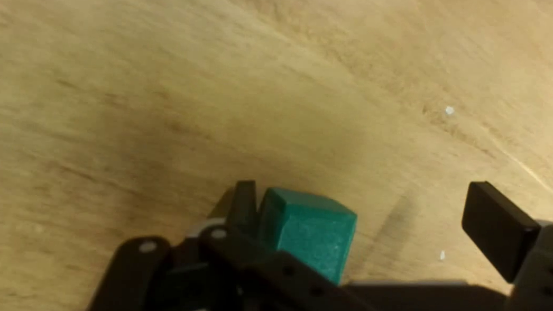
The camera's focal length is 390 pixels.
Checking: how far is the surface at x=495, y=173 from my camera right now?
194 millimeters
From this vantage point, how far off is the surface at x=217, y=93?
150 millimeters
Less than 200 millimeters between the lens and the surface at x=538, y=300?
yep
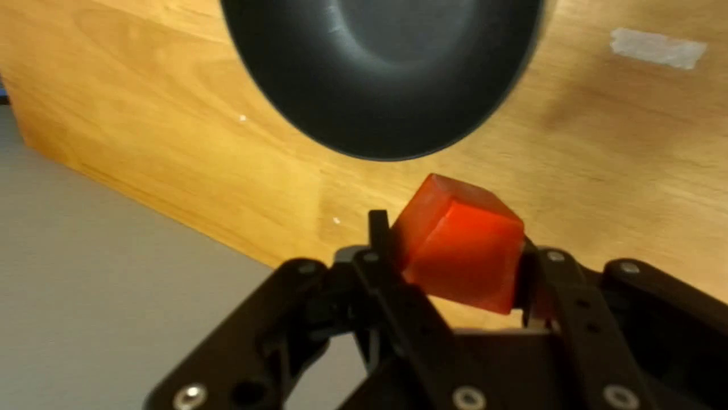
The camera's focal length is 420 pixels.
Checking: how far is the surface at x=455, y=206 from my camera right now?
126 millimeters
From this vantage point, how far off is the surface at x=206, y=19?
326 millimeters
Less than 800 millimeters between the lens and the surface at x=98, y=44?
yep
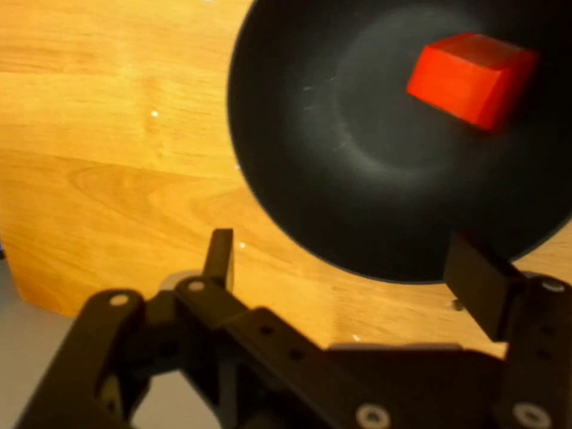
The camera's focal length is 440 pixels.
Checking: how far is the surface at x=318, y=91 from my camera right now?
267 millimeters
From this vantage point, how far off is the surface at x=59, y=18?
341 millimeters
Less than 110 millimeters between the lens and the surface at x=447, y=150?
nope
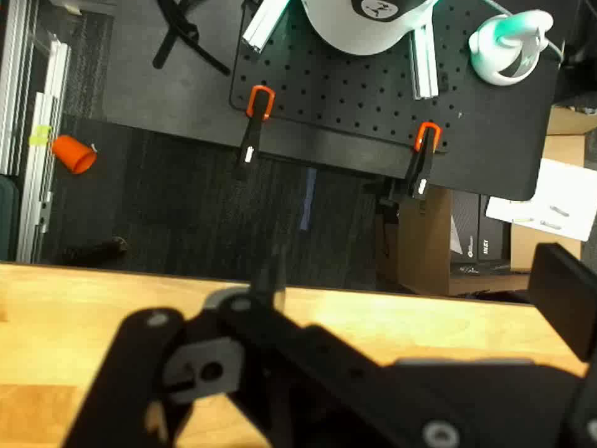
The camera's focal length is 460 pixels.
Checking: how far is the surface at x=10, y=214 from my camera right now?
1258 millimeters
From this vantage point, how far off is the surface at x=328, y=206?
1451 millimeters
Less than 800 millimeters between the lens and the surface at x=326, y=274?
nope
